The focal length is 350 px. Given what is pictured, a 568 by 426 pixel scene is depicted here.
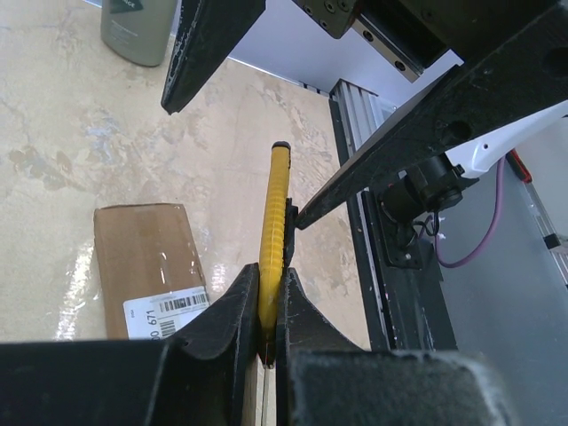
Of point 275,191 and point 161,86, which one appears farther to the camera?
point 161,86

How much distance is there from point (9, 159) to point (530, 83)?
16.39 inches

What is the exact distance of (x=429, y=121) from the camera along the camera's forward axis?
110 mm

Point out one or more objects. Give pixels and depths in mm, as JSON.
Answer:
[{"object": "slim yellow utility knife", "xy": [275, 213], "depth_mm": 150}]

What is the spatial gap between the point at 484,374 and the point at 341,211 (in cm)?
49.4

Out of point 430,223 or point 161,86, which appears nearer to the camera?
point 161,86

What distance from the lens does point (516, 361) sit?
534 millimetres

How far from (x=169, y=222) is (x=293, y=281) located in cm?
21.4

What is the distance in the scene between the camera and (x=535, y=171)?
0.913 metres

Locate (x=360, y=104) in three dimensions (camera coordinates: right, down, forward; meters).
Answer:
(0.142, -0.222, 0.688)

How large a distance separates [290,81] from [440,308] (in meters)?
0.468

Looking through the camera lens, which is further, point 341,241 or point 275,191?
point 341,241

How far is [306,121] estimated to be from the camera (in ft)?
1.935

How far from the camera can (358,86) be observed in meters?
0.717

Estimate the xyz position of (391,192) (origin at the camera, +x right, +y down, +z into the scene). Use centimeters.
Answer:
(15.9, -3.7, 53.8)

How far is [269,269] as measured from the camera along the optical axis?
129mm

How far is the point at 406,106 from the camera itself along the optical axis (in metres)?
0.126

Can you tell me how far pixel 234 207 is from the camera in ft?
1.424
